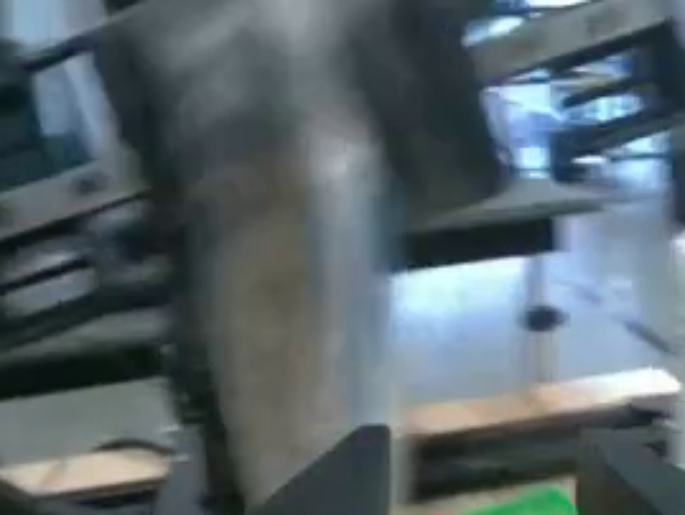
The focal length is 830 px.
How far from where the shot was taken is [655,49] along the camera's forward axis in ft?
0.638

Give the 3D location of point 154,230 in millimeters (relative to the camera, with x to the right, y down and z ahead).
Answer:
(-41, -6, 190)

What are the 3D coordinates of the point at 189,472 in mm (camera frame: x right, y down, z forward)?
(-118, 169, 650)

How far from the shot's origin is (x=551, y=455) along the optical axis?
2.033 ft

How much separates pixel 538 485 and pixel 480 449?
0.057 metres

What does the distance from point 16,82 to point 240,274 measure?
6.6cm

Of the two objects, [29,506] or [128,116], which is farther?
[29,506]

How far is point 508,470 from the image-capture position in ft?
1.997

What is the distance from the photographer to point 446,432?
684 mm

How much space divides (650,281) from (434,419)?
9.973ft

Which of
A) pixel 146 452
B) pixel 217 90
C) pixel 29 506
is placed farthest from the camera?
pixel 146 452

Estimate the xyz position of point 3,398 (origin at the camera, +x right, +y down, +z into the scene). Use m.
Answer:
(-0.373, 0.158, 0.944)

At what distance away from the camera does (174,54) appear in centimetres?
17.6

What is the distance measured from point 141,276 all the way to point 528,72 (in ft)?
0.333

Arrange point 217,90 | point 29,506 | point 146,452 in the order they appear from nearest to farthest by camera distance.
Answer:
point 217,90, point 29,506, point 146,452

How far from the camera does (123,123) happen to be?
0.605 ft

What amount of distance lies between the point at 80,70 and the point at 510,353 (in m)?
1.096

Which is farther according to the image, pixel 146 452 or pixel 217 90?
pixel 146 452

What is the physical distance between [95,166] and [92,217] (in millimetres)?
12

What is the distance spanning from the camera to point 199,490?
619 mm

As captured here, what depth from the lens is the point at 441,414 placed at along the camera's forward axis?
72.5cm

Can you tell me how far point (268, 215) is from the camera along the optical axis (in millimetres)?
171
